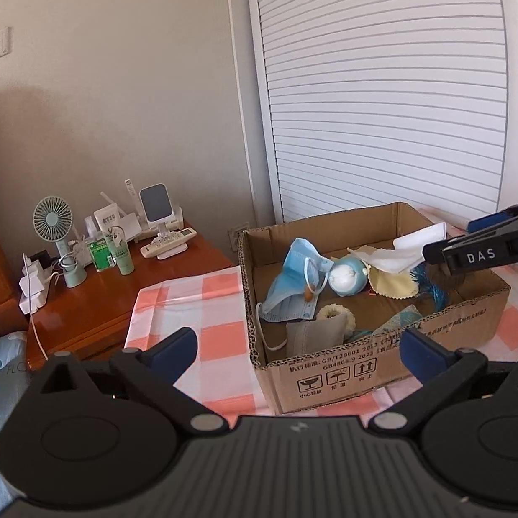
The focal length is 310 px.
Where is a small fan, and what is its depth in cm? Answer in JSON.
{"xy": [53, 223], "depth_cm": 52.5}
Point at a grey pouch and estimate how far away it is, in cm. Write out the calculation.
Pixel: (315, 336)
Edge pixels: (286, 340), (344, 330)
Apparent size = √((344 − 286)² + (340 − 330)²) = 59 px
Physical size ≈ 5.8 cm
Distance = focal length × physical size / apparent size = 310 × 5.8 / 59 = 30.5 cm
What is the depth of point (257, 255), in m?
0.44
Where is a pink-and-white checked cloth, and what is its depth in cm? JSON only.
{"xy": [219, 311], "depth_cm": 39.5}
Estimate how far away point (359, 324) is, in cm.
32.3
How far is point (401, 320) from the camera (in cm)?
29.9
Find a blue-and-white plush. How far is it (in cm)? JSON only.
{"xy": [346, 277], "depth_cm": 34.3}
